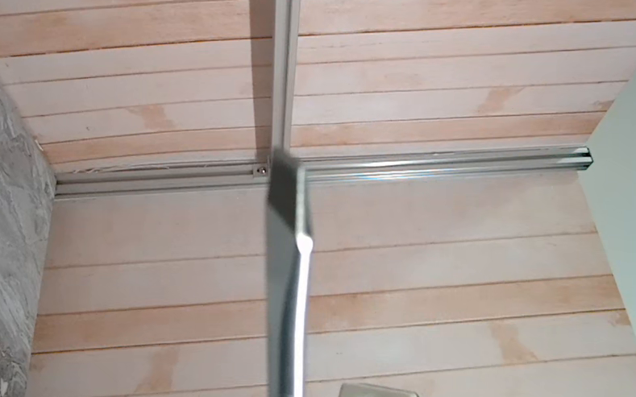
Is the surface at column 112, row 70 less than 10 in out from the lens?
No.
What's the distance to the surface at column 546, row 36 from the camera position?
31 in.
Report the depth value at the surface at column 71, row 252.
34 in.
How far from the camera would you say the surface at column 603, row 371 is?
35 in.
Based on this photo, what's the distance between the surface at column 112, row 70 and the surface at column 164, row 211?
11 in.
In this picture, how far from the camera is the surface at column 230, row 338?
33 in.
